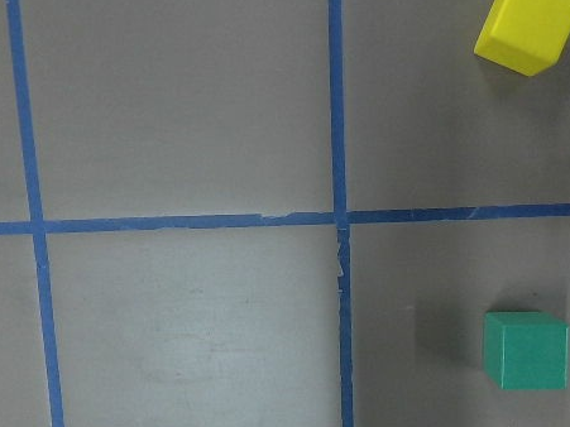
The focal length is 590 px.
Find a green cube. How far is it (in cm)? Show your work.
Pixel: (525, 341)
Edges: (484, 350), (566, 350)
Apparent span = 566 - 484 = 82 px
Actual span ≈ 6.1 cm
Depth = focal length · actual span / apparent span = 590 · 6.1 / 82 = 43.9 cm
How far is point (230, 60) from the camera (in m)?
0.44
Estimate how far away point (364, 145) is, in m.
0.45
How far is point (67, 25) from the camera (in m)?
0.44
